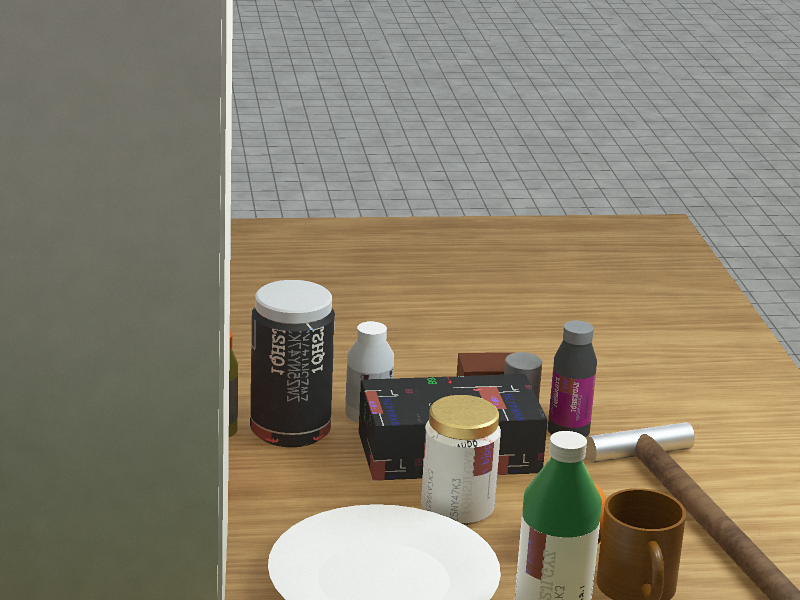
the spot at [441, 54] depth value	5.2 m
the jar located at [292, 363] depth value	1.8 m
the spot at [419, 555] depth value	1.7 m
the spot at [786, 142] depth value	4.6 m
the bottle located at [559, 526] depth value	1.5 m
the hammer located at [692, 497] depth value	1.7 m
